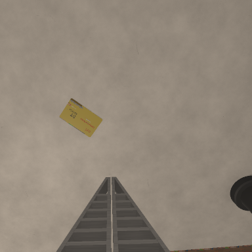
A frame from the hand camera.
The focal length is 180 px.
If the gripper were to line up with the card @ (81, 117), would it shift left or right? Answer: Left
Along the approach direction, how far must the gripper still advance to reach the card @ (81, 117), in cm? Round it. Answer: 28 centimetres
